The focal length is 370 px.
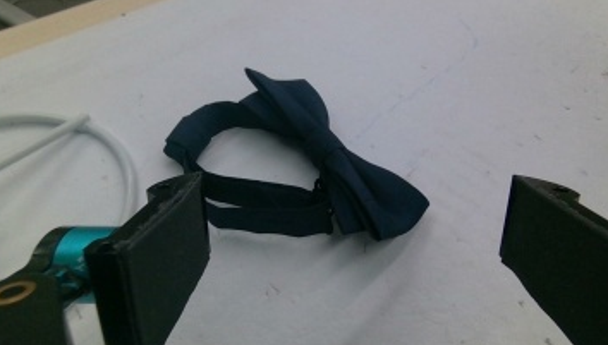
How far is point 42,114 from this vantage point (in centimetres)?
21.8

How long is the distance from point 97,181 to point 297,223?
109mm

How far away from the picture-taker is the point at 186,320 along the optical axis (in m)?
0.157

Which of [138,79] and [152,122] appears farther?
[138,79]

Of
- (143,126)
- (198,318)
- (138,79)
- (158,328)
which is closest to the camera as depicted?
(158,328)

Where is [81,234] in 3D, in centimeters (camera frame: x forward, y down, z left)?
(7.9, 1.3, 4.6)

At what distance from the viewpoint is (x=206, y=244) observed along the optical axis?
3.96 inches

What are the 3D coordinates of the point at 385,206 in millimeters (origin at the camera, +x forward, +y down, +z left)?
(172, 16, -38)

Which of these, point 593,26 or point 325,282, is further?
point 593,26

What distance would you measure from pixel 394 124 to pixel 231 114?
0.098 metres

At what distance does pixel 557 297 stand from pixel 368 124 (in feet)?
0.528

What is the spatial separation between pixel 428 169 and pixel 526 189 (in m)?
0.121

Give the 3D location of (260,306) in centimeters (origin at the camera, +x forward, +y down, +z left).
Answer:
(16.1, 5.8, 1.9)

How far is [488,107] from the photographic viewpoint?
0.789 feet

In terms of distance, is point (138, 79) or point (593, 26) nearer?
point (138, 79)

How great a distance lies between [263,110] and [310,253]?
0.261 feet

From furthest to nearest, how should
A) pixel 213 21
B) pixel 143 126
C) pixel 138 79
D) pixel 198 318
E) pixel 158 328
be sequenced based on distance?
1. pixel 213 21
2. pixel 138 79
3. pixel 143 126
4. pixel 198 318
5. pixel 158 328

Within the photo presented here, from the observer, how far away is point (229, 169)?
205 millimetres

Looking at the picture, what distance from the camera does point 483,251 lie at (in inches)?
7.04

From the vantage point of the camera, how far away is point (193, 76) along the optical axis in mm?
249

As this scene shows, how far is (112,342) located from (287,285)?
106mm

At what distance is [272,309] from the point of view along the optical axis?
0.526 feet

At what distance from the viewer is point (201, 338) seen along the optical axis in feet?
0.501
